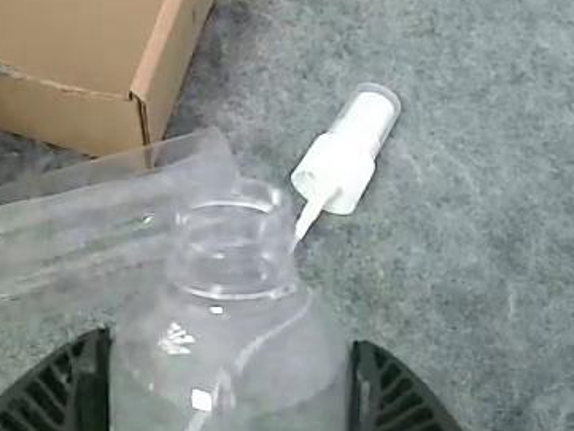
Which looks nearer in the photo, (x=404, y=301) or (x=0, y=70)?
(x=0, y=70)

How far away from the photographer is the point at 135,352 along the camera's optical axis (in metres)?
0.13

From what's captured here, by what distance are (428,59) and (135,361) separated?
19.1cm

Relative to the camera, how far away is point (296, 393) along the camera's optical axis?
0.12m

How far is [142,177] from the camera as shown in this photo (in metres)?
0.22

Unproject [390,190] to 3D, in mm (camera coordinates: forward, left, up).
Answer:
(256, -36, 9)

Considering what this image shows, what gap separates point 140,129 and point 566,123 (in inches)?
6.13

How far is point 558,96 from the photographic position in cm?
27.6

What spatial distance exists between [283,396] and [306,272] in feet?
0.39

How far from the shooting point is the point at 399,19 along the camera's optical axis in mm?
283

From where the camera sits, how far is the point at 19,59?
260 mm

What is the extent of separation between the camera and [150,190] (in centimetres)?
21.8

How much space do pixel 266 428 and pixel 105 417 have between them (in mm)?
28

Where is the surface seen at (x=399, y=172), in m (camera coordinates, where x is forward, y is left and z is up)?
(0.259, -0.040, 0.015)

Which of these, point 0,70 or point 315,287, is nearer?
point 0,70

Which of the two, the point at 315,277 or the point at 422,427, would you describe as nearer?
the point at 422,427

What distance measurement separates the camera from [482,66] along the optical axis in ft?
0.91
